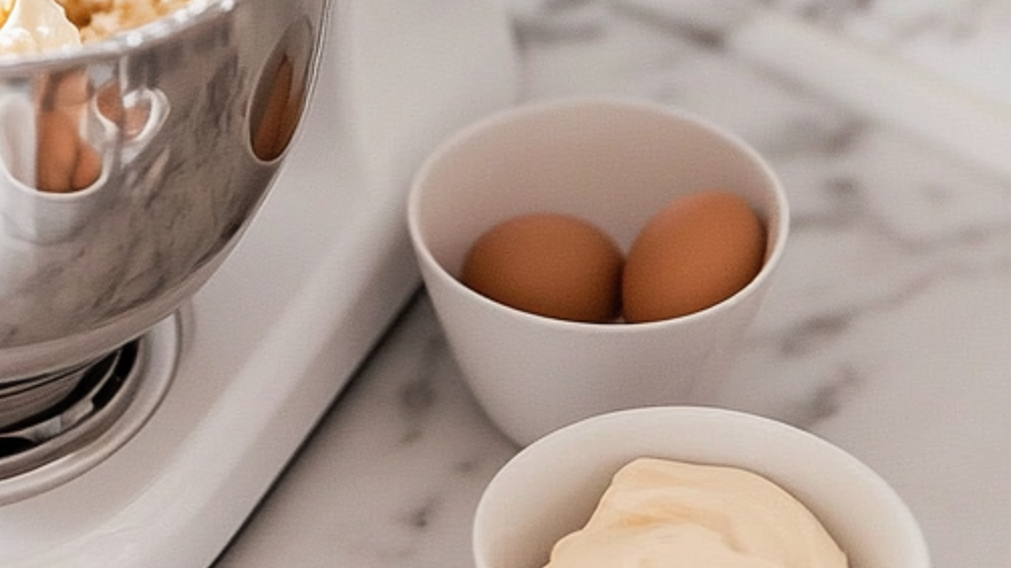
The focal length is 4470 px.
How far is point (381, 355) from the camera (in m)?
1.159
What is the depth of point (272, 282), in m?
1.128
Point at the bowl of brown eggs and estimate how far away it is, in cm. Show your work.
Location: (593, 256)
Edges: (429, 295), (788, 210)
Span in the image = sqrt((788 - 429)^2 + (295 - 210)^2) = 369 px
Physical span ≈ 9.1 cm
Distance = focal length * physical span / span in the image = 4470 * 9.1 / 369 = 110.2 cm
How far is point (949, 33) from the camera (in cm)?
125.0
